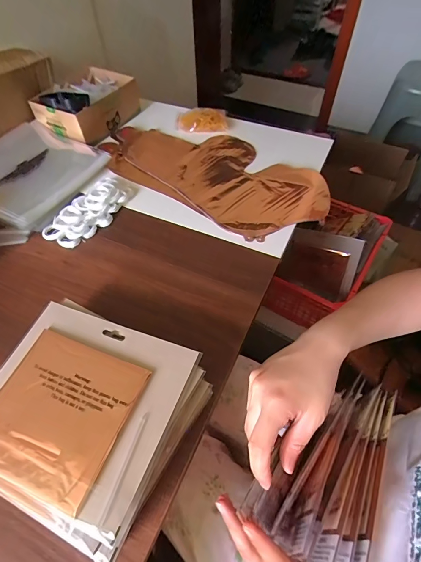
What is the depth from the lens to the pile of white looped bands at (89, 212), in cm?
51.7
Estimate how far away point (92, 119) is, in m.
0.62
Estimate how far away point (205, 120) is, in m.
0.65
